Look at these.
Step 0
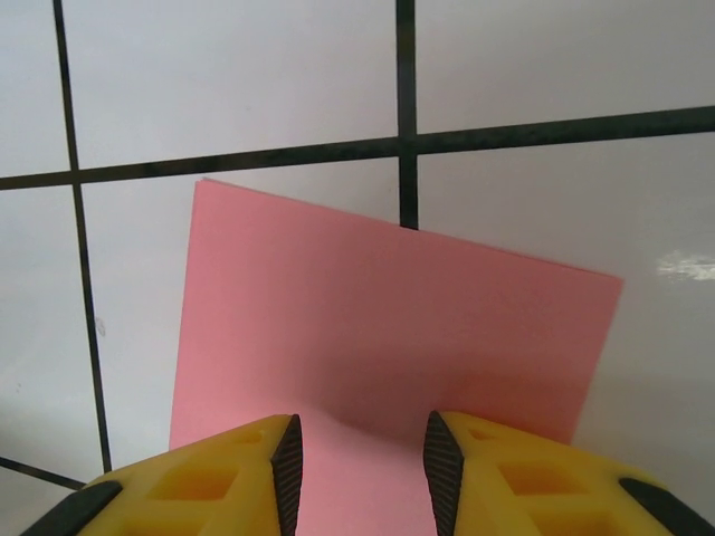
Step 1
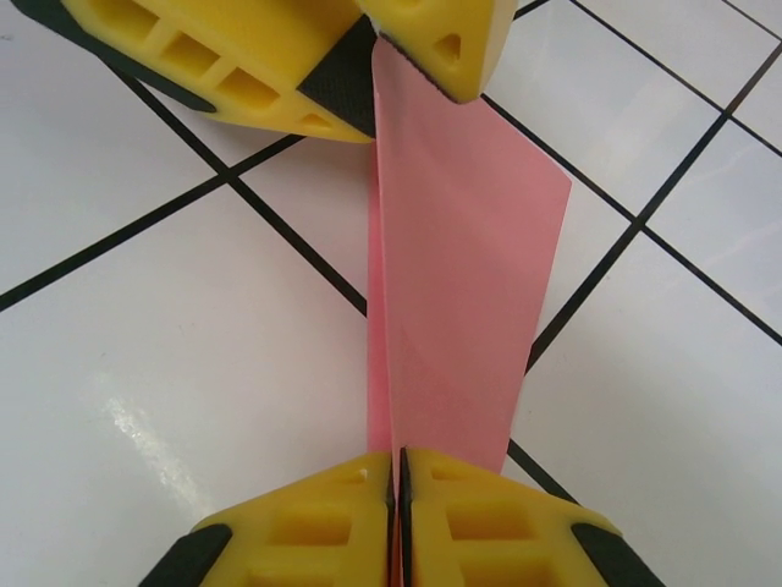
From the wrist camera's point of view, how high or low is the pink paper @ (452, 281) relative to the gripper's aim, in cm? up: 1.5
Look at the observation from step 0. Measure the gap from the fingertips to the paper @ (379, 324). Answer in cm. 2.4
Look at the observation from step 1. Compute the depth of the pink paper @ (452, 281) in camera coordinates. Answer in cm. 13.8
